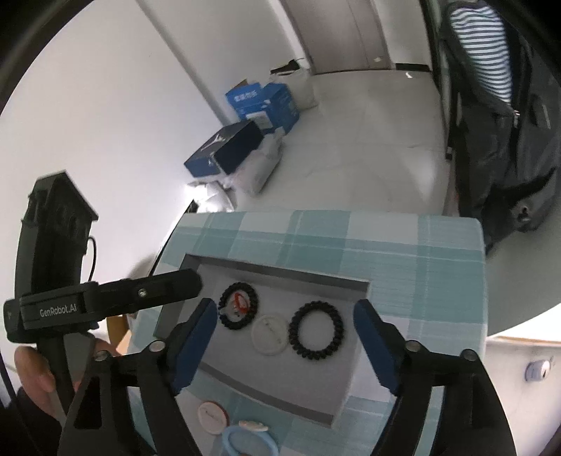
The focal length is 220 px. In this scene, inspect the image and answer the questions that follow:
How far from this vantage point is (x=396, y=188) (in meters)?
0.736

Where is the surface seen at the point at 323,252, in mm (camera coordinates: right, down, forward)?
(38, 9, 221)

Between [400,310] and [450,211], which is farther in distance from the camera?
[450,211]

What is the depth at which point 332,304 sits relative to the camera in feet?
0.606

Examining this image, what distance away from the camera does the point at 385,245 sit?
198mm

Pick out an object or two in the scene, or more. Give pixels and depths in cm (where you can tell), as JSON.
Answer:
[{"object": "small red-and-clear trinket", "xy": [240, 302]}, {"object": "black coil hair tie", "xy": [316, 333]}, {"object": "light blue ring toy", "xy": [245, 442]}, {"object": "grey tray", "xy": [281, 277], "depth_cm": 17.6}, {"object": "white round badge", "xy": [271, 333], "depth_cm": 19.4}]

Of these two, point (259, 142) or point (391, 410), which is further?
point (259, 142)

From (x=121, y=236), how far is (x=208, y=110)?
0.819 meters

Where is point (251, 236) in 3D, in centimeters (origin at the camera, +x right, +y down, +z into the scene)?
(-4.4, -0.8, 26.9)

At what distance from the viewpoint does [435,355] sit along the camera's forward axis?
0.207 ft

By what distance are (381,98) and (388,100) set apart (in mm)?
70

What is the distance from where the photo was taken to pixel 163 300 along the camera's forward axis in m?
0.113

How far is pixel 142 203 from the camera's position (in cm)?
83.3

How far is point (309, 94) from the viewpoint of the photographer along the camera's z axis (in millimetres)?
1210

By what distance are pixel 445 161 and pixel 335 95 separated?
3.371 ft

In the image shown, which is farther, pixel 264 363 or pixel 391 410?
pixel 264 363

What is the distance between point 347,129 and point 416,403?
4.057ft

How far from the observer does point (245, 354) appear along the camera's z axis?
0.632ft
